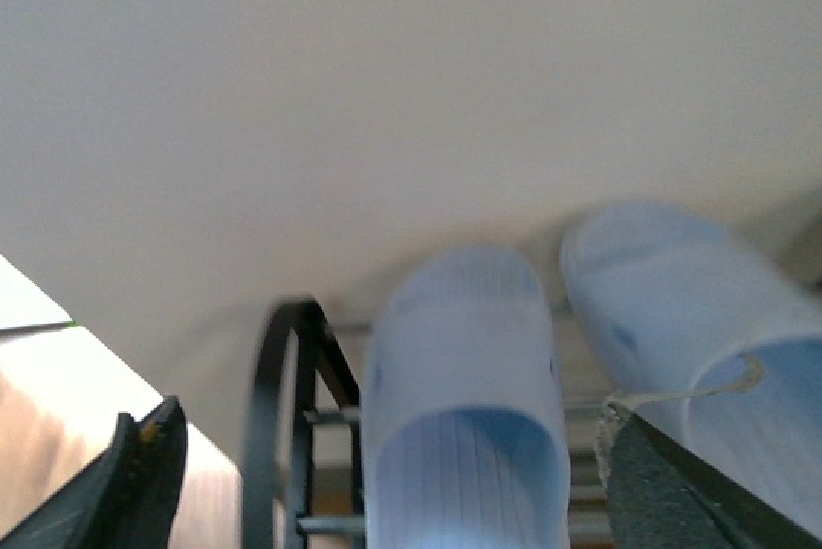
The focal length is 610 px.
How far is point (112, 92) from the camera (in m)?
0.264
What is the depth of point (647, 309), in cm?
26.1
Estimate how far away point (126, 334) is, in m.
0.448
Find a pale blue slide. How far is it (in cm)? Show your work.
Position in the image: (466, 465)
Endpoints: (363, 454), (566, 444)
Apparent size = √((566 - 363)² + (454 - 444)²) = 203 px
Actual size ≈ 8.3 cm
Depth = focal length × actual size / apparent size = 610 × 8.3 / 203 = 24.9 cm
